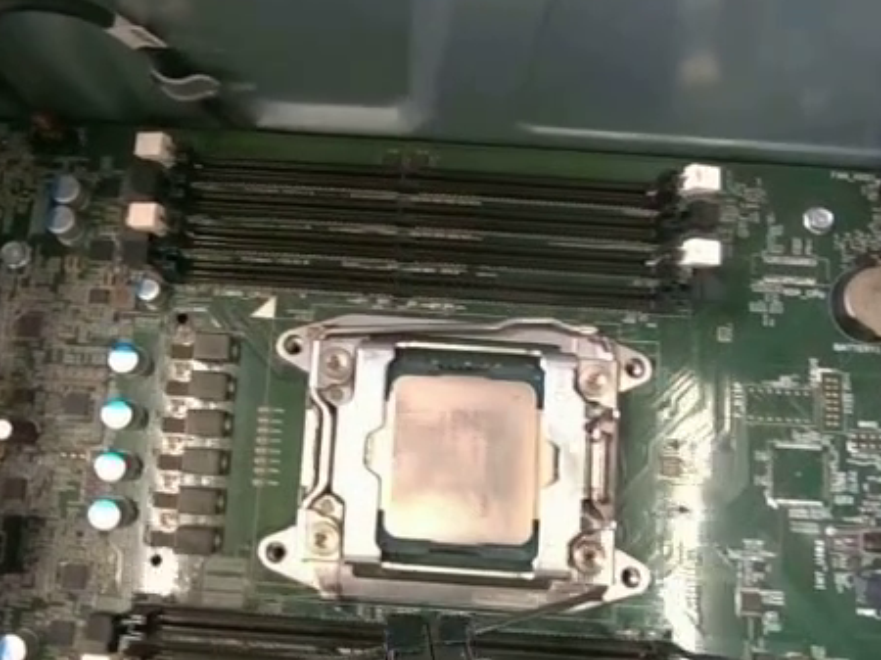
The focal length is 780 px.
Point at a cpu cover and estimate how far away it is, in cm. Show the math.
Pixel: (341, 461)
Edge pixels: (302, 458), (615, 466)
Size in pixels = √((615 - 302)² + (466 - 458)²) = 313 px
Physical size ≈ 8.3 cm
Depth = focal length · physical size / size in pixels = 780 · 8.3 / 313 = 20.7 cm
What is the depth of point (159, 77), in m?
0.202
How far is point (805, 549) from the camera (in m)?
0.206
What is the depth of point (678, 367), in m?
0.214
